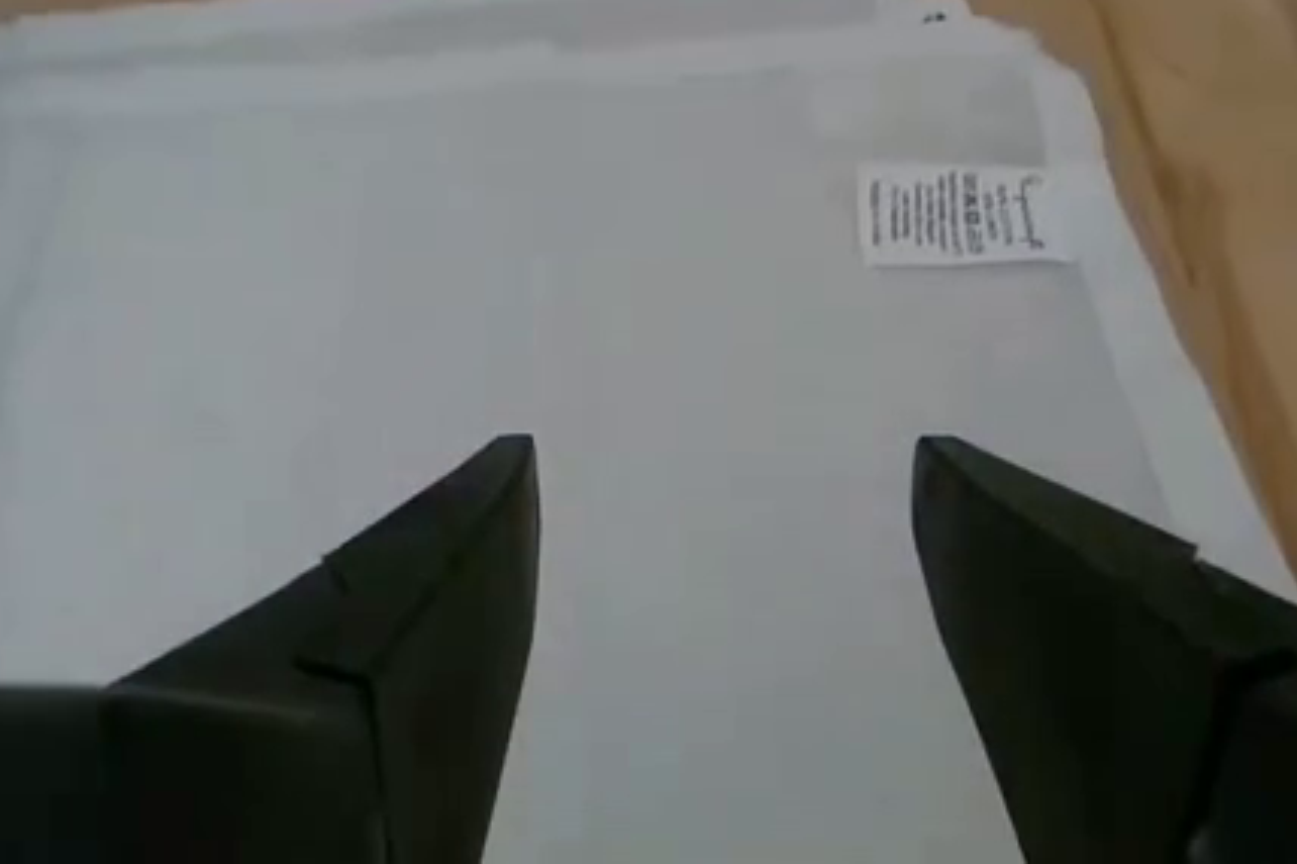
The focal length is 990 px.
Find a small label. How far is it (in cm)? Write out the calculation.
Location: (968, 216)
Edge pixels: (859, 215), (1037, 215)
Span in pixels = 1037 - 859 = 178 px
Physical span ~ 4.1 cm
Distance from the camera = focal length * physical span / span in pixels = 990 * 4.1 / 178 = 22.8 cm
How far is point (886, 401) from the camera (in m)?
0.202
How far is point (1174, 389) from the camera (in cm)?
20.2
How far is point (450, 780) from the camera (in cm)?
7.4
